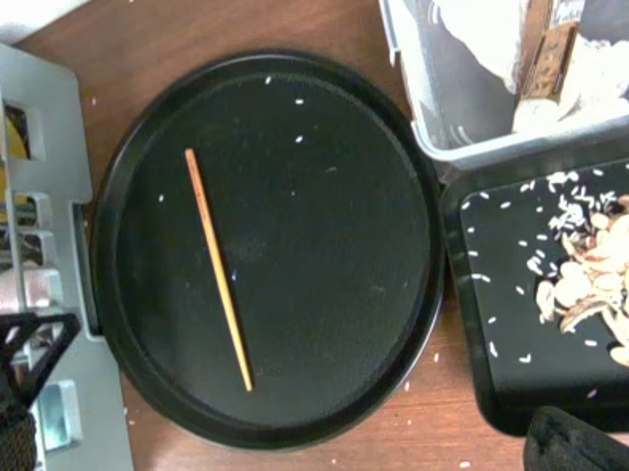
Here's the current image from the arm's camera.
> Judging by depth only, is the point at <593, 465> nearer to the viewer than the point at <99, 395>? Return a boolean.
True
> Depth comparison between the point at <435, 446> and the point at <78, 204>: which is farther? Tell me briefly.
That's the point at <78, 204>.
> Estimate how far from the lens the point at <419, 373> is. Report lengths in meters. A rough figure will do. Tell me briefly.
The point at <419, 373> sits about 0.42 m away.
